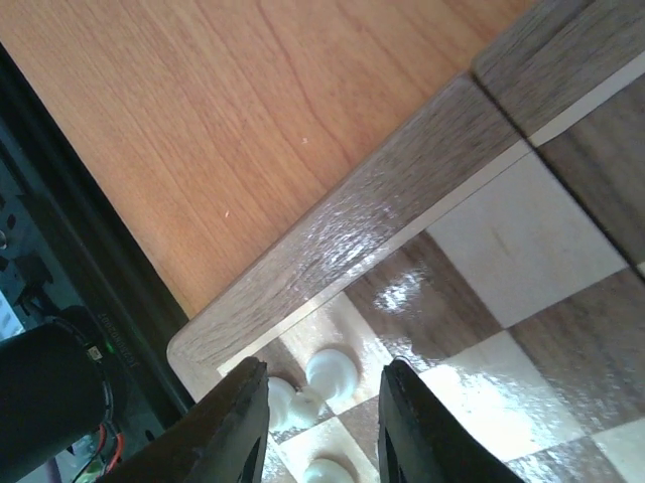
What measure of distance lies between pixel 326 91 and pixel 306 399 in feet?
0.323

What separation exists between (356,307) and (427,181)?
4.0cm

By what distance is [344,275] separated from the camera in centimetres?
11.0

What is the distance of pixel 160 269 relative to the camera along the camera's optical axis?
0.178m

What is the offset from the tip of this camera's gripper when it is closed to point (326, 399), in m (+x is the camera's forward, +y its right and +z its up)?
(0.026, 0.000, -0.015)

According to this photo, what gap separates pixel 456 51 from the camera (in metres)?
0.107

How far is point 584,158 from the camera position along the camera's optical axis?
79 mm

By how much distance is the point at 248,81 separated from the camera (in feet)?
0.452

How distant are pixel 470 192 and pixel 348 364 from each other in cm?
6.0

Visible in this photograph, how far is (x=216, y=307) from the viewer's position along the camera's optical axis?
0.444ft

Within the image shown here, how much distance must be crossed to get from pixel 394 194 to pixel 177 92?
0.336 feet

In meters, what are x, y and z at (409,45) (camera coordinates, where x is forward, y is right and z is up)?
(0.112, 0.025, 0.056)

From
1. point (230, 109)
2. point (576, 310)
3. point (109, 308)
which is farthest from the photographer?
point (109, 308)

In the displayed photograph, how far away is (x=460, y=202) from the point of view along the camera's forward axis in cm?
9.2

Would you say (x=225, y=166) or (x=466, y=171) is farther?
(x=225, y=166)

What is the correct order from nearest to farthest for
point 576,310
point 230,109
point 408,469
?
point 408,469 < point 576,310 < point 230,109

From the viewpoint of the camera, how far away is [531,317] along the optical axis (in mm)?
91

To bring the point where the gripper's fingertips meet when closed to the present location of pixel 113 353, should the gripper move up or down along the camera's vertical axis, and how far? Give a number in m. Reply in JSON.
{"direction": "down", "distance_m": 0.024}

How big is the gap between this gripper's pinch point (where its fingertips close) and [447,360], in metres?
0.032

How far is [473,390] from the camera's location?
101 mm

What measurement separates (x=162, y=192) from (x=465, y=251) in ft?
0.419

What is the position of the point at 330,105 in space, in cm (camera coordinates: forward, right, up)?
(12.7, 0.2, 4.4)

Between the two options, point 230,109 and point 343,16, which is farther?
point 230,109

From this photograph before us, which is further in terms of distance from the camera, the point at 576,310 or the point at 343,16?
the point at 343,16

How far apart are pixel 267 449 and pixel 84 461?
0.542 feet

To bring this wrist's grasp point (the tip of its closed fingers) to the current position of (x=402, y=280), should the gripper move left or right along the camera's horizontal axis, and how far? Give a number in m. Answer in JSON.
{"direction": "right", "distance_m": 0.020}

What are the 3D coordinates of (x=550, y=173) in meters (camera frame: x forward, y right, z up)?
(0.083, 0.048, 0.014)
